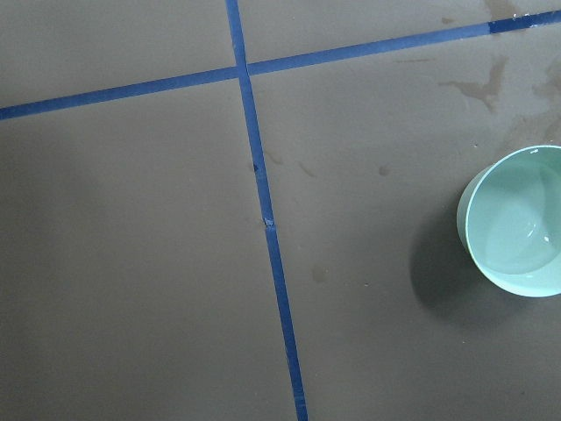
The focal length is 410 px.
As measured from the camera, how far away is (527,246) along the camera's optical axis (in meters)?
0.357

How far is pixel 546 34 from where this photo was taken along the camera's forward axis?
1.130ft

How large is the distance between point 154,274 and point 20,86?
200 mm

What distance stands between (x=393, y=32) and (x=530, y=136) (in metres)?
0.149

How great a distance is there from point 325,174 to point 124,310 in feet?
0.719

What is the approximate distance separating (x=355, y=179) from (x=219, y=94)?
0.456 feet

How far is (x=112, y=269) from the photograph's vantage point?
367 millimetres

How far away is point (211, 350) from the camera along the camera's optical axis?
373mm

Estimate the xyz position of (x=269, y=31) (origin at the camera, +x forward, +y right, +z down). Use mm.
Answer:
(346, -10, -154)

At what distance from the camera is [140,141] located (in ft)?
1.167

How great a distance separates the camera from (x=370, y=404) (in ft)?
1.239

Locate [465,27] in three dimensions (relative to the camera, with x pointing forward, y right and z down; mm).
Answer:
(345, 156, -157)

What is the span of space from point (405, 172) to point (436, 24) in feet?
0.416

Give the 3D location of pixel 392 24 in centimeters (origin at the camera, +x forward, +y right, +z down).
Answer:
(34.5, 9.4, -16.0)

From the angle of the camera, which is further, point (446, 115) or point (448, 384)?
point (448, 384)

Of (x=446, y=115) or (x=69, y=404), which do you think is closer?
(x=446, y=115)

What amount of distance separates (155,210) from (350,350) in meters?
0.216

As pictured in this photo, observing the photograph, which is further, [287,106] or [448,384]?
[448,384]

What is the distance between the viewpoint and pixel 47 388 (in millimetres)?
378

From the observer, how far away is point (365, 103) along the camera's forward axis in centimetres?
35.1

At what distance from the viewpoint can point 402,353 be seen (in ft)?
1.223
